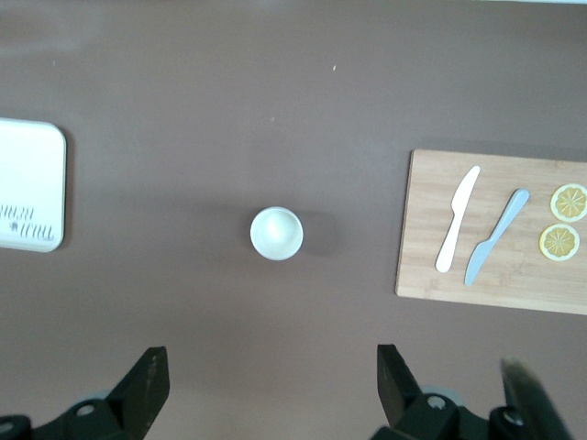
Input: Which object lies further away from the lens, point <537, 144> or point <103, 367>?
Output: My answer is point <103, 367>.
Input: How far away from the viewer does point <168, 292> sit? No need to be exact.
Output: I'd estimate 623 mm.
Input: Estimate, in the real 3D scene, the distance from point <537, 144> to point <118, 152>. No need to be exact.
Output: ~684 mm
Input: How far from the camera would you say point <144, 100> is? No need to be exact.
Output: Maybe 591 mm.
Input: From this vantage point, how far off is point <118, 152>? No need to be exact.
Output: Somewhere near 603 mm.
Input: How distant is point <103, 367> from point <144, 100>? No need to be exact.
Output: approx 485 mm
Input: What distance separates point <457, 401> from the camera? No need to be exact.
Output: Estimated at 605 mm.
